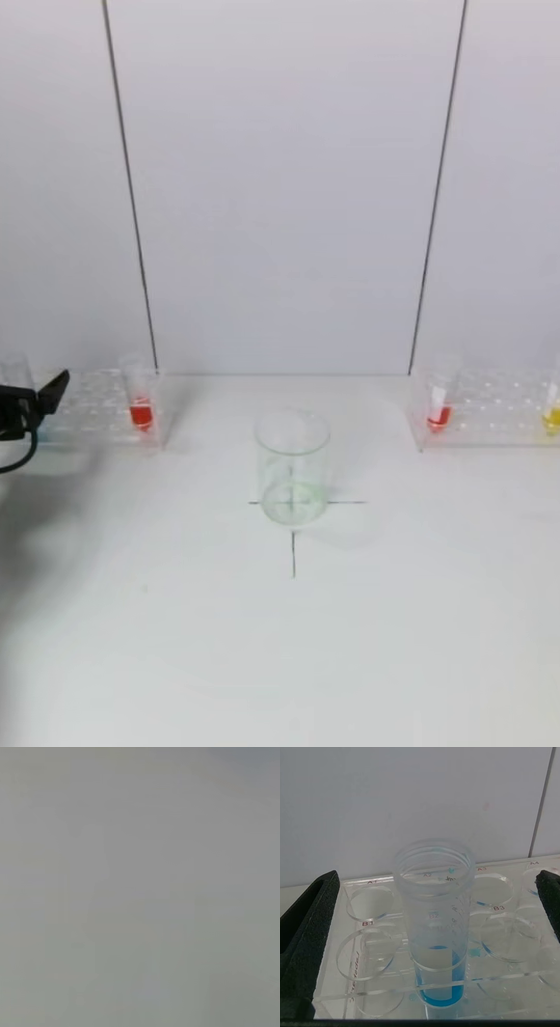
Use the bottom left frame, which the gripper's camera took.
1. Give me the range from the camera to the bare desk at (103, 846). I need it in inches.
13.8 inches
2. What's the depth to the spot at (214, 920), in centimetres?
29.8 centimetres
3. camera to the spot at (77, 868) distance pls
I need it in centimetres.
33.1 centimetres
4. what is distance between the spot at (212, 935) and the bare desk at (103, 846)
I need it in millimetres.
105 millimetres
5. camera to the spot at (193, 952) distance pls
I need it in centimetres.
27.9 centimetres
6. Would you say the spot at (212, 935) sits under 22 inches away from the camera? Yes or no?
yes
